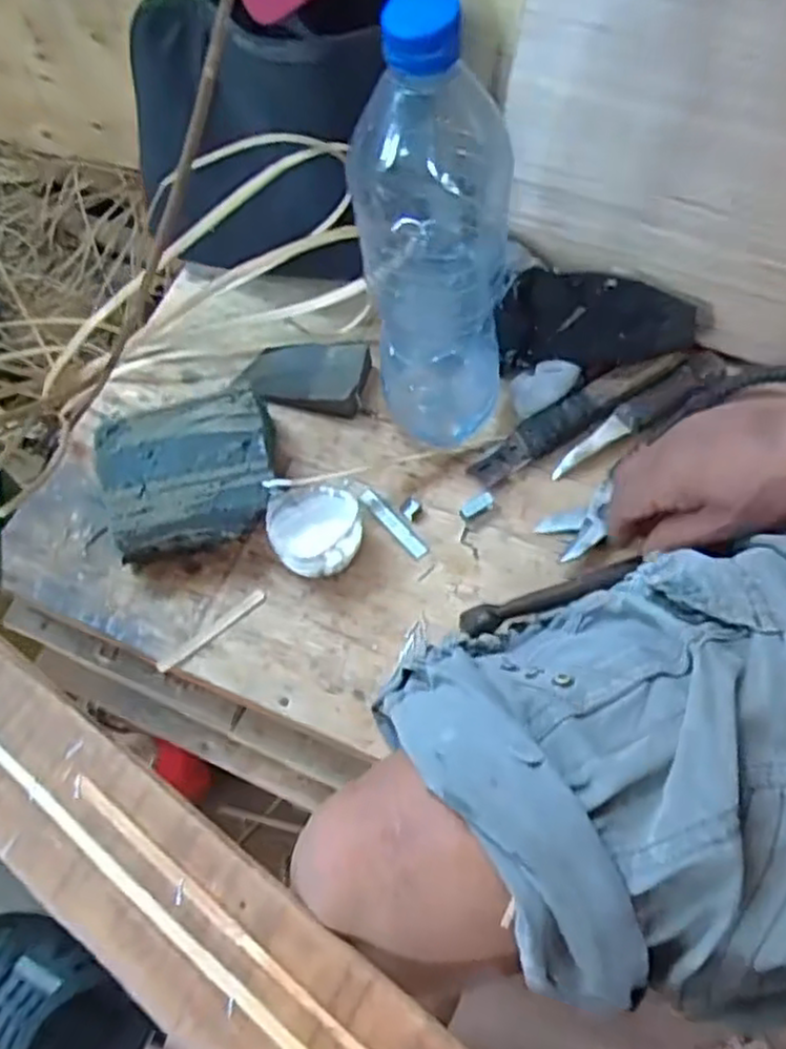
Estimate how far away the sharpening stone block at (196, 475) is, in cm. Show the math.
Opposite edges: (101, 498), (275, 453)
Real size ≈ 11.9 cm
Apparent size = √((275 - 101)² + (498 - 453)²) = 180 px
Focal length ≈ 750 px
Depth = focal length × real size / apparent size = 750 × 11.9 / 180 = 49.6 cm
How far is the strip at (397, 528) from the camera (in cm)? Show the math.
Opposite edges: (363, 490), (425, 556)
Real size ≈ 6.1 cm
Apparent size = √((425 - 363)² + (556 - 490)²) = 91 px
Depth = focal length × real size / apparent size = 750 × 6.1 / 91 = 50.3 cm
